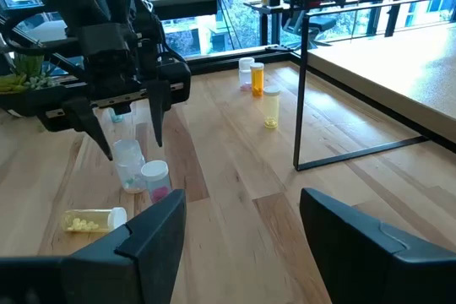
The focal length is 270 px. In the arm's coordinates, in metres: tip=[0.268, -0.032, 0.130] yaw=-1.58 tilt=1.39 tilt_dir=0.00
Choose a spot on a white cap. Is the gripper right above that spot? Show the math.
White cap: at (154, 170)
Spot straight below the gripper: below the image
Offset right in the image: about -0.083 m
Offset up in the image: about 0.138 m
Image right, in the arm's axes = (cos(yaw), sin(yaw)) = (cos(-1.58), sin(-1.58)) = (-0.009, -1.000)
Image up, in the arm's axes = (-sin(yaw), cos(yaw)) = (1.000, -0.009)
Move = offset right * image right + offset up * image up = -0.083 * (-0.009, -1.000) + 0.138 * (1.000, -0.009) = (0.139, 0.082) m
Goal = tip + move = (0.268, -0.032) + (0.139, 0.082) = (0.407, 0.050) m
Distance to move = sqrt(0.139^2 + 0.082^2) = 0.161 m
Lined up (within 0.02 m)? 0.161 >= 0.02, so no
